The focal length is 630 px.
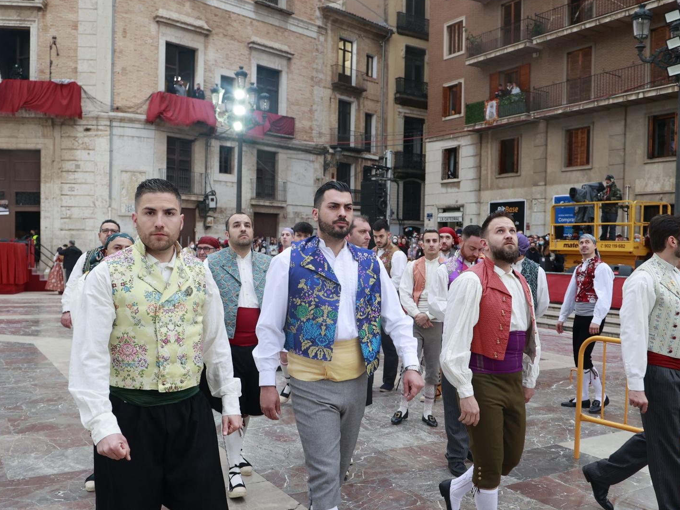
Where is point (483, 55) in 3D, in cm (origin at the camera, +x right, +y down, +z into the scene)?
(619, -858, 2748)

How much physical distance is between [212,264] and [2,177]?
23.7m

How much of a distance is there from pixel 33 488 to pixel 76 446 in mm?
965

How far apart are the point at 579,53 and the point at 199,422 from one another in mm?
25539

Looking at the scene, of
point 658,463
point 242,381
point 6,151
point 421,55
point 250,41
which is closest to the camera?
point 658,463

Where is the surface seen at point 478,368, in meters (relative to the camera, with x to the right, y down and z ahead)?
(0.81, 0.67, 3.70)

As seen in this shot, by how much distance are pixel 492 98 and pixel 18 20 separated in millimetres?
19462

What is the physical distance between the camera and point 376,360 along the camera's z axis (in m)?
3.49

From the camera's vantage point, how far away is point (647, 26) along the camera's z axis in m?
12.9

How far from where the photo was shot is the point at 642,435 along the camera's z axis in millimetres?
4173

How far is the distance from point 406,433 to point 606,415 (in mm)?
2455

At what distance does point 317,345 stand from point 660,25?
23.6 m

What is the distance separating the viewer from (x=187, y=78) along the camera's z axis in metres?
27.7

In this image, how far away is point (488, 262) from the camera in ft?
12.7

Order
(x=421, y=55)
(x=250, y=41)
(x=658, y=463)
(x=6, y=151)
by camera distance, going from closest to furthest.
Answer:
(x=658, y=463)
(x=6, y=151)
(x=250, y=41)
(x=421, y=55)

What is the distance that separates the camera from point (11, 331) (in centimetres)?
1225

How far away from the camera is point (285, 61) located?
31.0 metres

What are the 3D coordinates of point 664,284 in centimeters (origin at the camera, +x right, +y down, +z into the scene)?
(207, 19, 403)

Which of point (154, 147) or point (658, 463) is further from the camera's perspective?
point (154, 147)

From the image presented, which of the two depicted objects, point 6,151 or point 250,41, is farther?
point 250,41

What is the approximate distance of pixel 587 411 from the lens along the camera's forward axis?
707 cm

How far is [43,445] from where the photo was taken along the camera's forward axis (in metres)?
5.55

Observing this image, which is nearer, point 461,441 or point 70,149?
point 461,441
